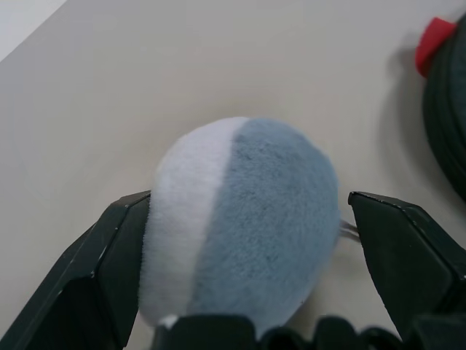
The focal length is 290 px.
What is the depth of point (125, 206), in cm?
7.5
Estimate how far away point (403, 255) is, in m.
0.071
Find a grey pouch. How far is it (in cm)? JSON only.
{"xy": [245, 227], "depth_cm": 8.1}
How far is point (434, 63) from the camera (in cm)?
13.4
